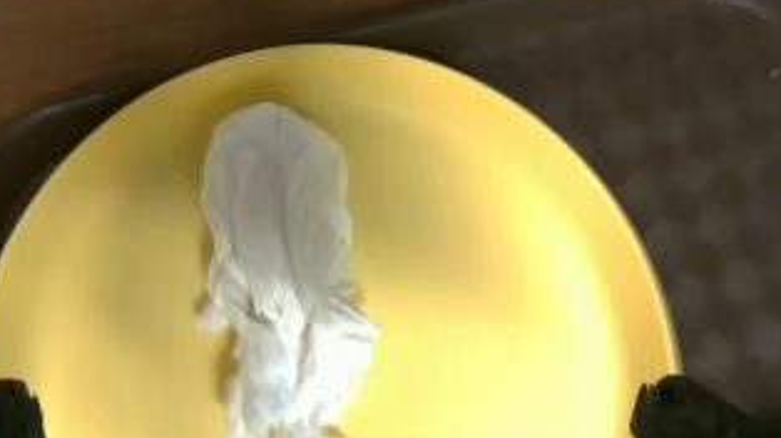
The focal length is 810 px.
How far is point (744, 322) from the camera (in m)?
0.239
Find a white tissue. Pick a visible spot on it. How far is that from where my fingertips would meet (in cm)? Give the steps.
Where the fingertips would meet: at (326, 422), depth ≈ 9.5 cm
White tissue: at (282, 284), depth ≈ 21.1 cm
Ahead = object depth - fingertip depth = 21.1 - 9.5 = 11.6 cm
Right of the fingertips ≈ -1.3 cm
Down from the fingertips ≈ 0.5 cm
Distance = √(ahead² + right² + down²) = √(11.6² + (-1.3)² + 0.5²) = 11.7 cm
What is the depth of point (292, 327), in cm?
20.6
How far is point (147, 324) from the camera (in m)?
0.228
